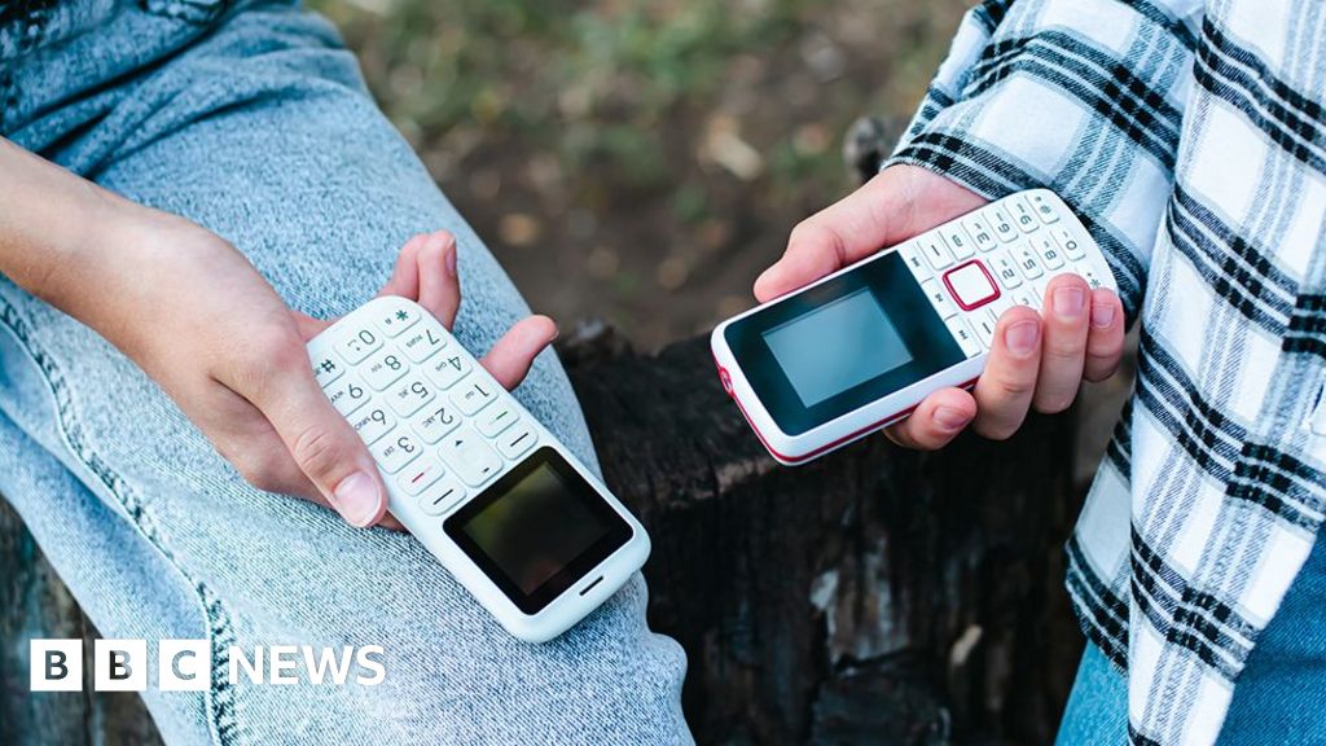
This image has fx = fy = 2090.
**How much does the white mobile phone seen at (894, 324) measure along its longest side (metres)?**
Looks like 0.108 metres.

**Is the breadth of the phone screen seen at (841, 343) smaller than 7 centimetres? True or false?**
True.

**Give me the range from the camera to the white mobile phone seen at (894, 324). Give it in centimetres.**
It's 58.8 centimetres away.

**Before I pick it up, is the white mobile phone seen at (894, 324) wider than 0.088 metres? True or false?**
False.

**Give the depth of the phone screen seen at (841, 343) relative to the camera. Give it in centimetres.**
About 58.3 centimetres.

